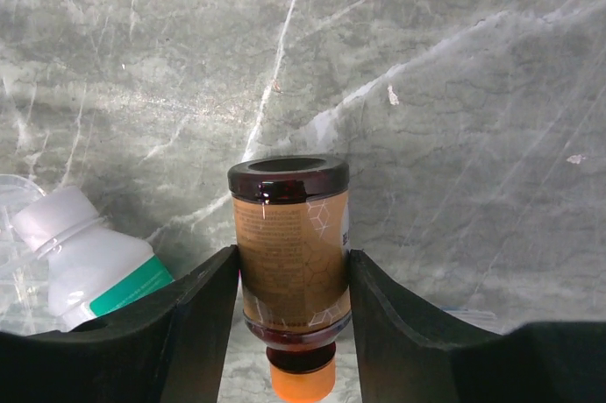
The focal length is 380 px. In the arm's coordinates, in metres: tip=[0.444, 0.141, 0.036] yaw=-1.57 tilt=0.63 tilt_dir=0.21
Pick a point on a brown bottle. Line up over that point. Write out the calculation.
Brown bottle: at (290, 196)
Where the gripper would land: (292, 256)
Gap right in the picture ≈ 0.003 m
Gap up in the picture ≈ 0.028 m
Picture right, in the arm's axes = (cos(yaw), sin(yaw)) = (cos(-1.57), sin(-1.57)) = (0.001, -1.000)
Picture up, in the arm's axes = (-sin(yaw), cos(yaw)) = (1.000, 0.001)
Move = gap right × picture right + gap up × picture up = 0.003 × (0.001, -1.000) + 0.028 × (1.000, 0.001) = (0.028, -0.003) m
Goal = tip + move = (0.444, 0.141) + (0.028, -0.003) = (0.472, 0.138) m
Length of the move = √(0.028² + (-0.003)²) = 0.028 m
Lined up before moving (within 0.02 m)? 0.028 ≥ 0.02, so no
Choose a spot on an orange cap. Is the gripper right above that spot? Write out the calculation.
Orange cap: at (301, 389)
Where the gripper would land: (292, 256)
Gap right in the picture ≈ 0.005 m
Gap up in the picture ≈ -0.053 m
Picture right, in the arm's axes = (cos(yaw), sin(yaw)) = (cos(-1.57), sin(-1.57)) = (0.001, -1.000)
Picture up, in the arm's axes = (-sin(yaw), cos(yaw)) = (1.000, 0.001)
Move = gap right × picture right + gap up × picture up = 0.005 × (0.001, -1.000) + (-0.053) × (1.000, 0.001) = (-0.053, -0.005) m
Goal = tip + move = (0.444, 0.141) + (-0.053, -0.005) = (0.391, 0.136) m
Length of the move = √((-0.053)² + (-0.005)²) = 0.053 m
Lined up (within 0.02 m)? 0.053 ≥ 0.02, so no
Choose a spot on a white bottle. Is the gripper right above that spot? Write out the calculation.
White bottle: at (107, 271)
Where the gripper would land: (292, 256)
Gap right in the picture ≈ -0.071 m
Gap up in the picture ≈ -0.005 m
Picture right, in the arm's axes = (cos(yaw), sin(yaw)) = (cos(-1.57), sin(-1.57)) = (0.001, -1.000)
Picture up, in the arm's axes = (-sin(yaw), cos(yaw)) = (1.000, 0.001)
Move = gap right × picture right + gap up × picture up = -0.071 × (0.001, -1.000) + (-0.005) × (1.000, 0.001) = (-0.005, 0.071) m
Goal = tip + move = (0.444, 0.141) + (-0.005, 0.071) = (0.439, 0.212) m
Length of the move = √((-0.005)² + 0.071²) = 0.071 m
Lined up (within 0.02 m)? 0.071 ≥ 0.02, so no
